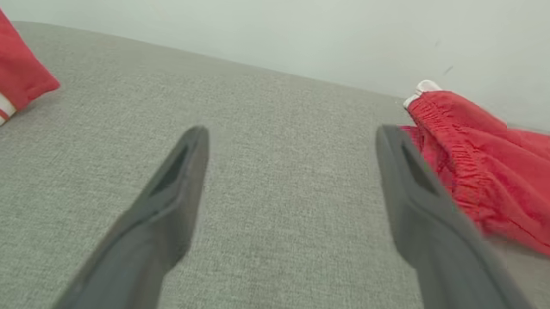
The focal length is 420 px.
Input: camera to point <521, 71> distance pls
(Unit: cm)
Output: 61.2 cm
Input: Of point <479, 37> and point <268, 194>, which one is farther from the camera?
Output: Point <479, 37>
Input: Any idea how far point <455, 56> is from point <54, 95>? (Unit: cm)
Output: 53.3 cm
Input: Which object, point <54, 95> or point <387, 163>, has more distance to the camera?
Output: Point <54, 95>
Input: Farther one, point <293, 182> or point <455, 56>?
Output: Point <455, 56>
